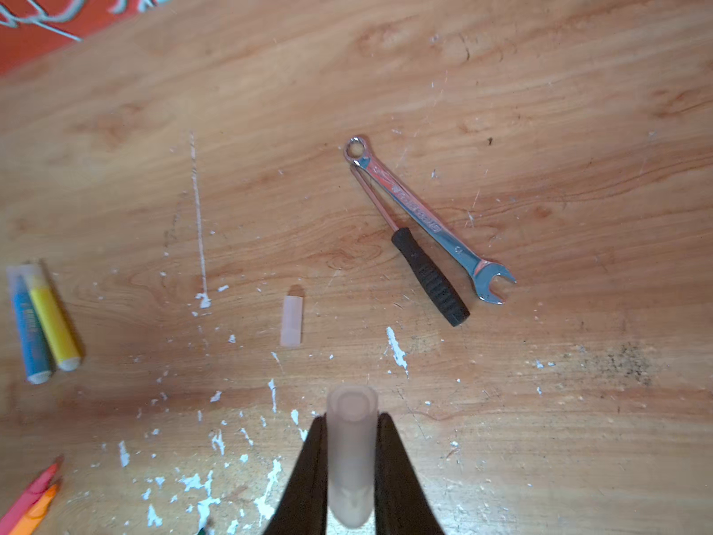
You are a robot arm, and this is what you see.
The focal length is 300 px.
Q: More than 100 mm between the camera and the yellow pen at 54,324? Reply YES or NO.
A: YES
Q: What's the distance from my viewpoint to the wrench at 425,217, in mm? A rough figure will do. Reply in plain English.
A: Roughly 226 mm.
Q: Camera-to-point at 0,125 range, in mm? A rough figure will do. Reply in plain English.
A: It's 416 mm away.
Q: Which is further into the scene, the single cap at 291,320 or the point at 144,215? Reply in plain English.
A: The point at 144,215, I'd say.
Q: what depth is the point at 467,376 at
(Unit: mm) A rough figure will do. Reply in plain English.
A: It's 203 mm away.
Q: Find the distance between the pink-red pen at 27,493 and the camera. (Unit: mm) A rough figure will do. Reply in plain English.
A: Maybe 269 mm.
